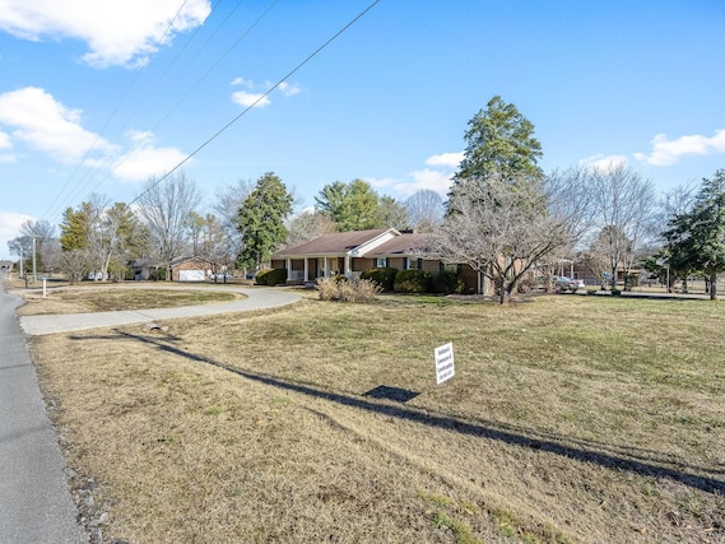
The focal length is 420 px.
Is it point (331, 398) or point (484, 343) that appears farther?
point (484, 343)

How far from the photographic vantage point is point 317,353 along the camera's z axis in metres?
8.47

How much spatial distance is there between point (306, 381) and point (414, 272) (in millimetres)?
18707

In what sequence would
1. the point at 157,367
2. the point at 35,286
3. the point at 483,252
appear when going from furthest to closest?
the point at 35,286
the point at 483,252
the point at 157,367

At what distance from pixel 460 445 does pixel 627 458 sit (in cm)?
154

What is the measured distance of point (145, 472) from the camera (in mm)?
3293

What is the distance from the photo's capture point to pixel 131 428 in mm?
4185

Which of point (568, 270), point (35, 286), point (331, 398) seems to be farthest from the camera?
point (568, 270)

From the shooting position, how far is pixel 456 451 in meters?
4.06

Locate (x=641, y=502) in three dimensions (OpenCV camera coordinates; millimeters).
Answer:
(2191, 1813, 3320)

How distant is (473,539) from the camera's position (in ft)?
8.47

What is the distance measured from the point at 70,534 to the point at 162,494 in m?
0.56

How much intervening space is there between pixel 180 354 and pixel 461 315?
934 cm

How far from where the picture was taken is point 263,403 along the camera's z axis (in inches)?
200

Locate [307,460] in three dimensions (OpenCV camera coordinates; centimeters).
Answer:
(-47, 162, 356)

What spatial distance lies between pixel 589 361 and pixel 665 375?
1.18 m

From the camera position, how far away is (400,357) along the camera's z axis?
8.11 meters

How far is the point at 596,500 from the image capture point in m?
3.34

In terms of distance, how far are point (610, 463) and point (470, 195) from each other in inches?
632

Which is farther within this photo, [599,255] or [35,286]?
[35,286]

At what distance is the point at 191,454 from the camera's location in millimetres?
3629

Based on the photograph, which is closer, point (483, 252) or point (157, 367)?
point (157, 367)

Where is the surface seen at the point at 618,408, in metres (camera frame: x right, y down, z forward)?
(3.23, 1.72, 5.33)
